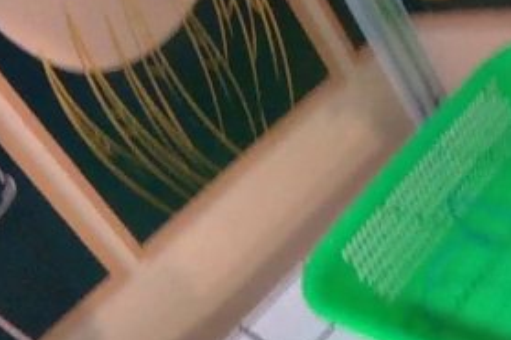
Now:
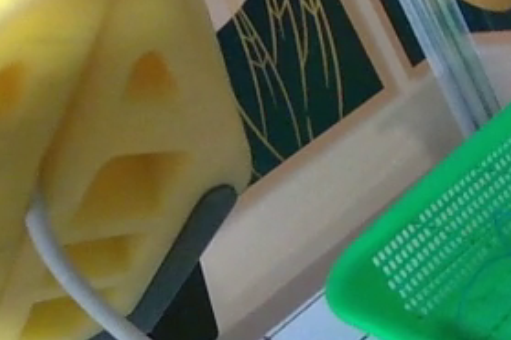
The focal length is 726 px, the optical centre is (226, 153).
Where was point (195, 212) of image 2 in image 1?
moved
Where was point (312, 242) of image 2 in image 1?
[274, 229]
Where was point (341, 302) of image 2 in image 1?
[318, 296]
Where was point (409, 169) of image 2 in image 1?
[359, 150]
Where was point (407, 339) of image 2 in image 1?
[385, 334]
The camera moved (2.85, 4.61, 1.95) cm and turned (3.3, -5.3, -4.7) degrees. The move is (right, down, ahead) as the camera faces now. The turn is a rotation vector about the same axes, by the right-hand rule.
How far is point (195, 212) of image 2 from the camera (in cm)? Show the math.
Same point in image 1: it moved, so can't triangulate
Depth by eye ≈ 7.7 cm
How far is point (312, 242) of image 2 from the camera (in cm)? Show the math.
Same point in image 1: (274, 229)
Lens distortion: small
With the camera's turn undone = (274, 229) rotated by (-3.3, 5.3, 4.7) degrees = (334, 279)
Disparity in y = 279 − 242 = 37 px
Pixels from centre = 279 − 153 = 126 px
Depth = (focal length × move down − pixels from centre × move ahead) / disparity = (726 × 4.61 − 126 × 1.95) / 37 = (3346.86 − 245.7) / 37 = 3101.16 / 37 = 83.8 cm
